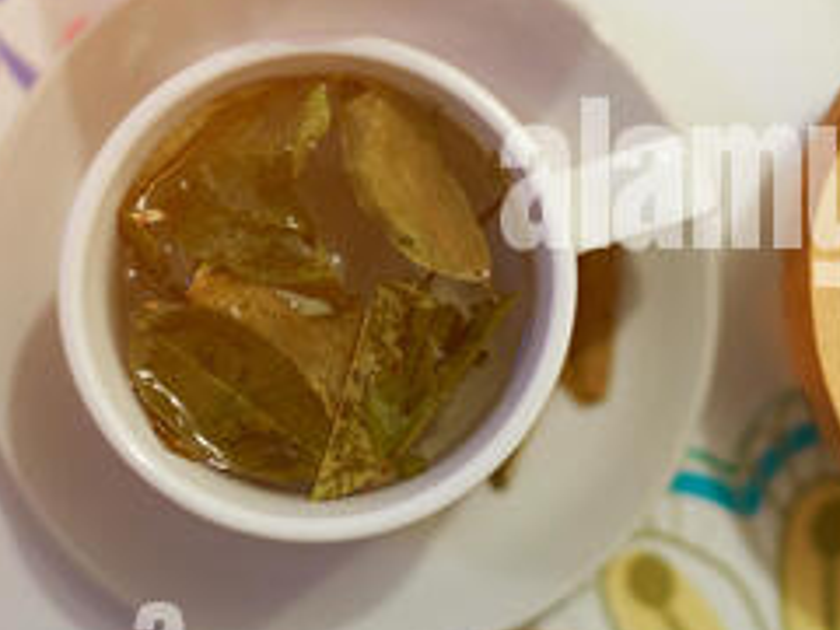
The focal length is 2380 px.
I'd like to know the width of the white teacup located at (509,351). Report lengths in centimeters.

Maybe 9.0 cm.

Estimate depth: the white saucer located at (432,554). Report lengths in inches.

Close to 18.4 in.

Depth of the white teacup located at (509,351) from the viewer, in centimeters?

Estimated at 43.7 cm.

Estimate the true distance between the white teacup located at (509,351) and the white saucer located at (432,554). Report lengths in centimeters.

Close to 5.5 cm.

